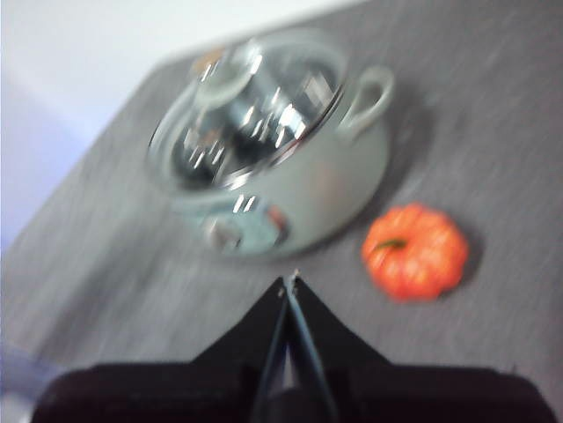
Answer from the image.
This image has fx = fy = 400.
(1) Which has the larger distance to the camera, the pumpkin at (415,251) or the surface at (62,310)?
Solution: surface at (62,310)
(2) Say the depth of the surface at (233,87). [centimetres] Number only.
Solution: 37.7
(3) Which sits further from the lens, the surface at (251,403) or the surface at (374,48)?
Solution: surface at (374,48)
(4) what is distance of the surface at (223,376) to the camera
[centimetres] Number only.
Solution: 5.5
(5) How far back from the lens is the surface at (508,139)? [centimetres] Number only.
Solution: 40.0
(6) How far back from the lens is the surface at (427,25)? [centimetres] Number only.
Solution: 58.4
